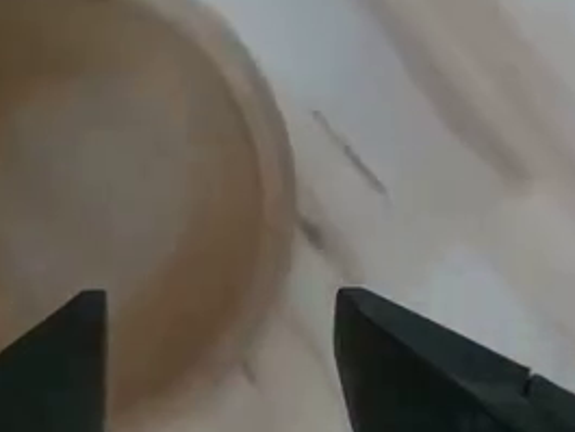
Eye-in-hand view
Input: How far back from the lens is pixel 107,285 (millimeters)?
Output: approximately 181 mm
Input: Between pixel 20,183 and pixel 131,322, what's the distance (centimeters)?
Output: approximately 4.7 cm
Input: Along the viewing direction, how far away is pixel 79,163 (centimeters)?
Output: approximately 17.7 cm
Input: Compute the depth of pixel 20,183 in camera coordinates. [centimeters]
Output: approximately 17.5 cm
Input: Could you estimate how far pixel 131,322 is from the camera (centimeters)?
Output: approximately 18.1 cm
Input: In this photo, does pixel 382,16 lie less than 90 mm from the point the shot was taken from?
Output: no
